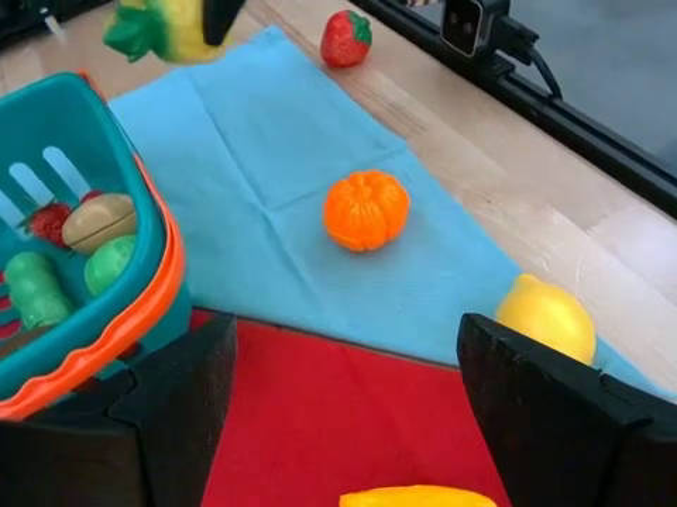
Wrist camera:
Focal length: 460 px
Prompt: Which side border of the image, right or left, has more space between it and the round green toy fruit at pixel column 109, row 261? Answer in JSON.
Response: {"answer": "right"}

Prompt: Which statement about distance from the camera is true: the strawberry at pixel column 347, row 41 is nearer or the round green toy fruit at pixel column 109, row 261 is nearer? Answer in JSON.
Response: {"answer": "the round green toy fruit is nearer"}

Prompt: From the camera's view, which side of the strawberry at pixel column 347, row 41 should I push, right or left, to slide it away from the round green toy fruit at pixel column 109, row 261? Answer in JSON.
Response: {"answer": "left"}

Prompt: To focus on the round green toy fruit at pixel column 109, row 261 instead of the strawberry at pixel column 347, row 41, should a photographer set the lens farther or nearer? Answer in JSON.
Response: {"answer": "nearer"}

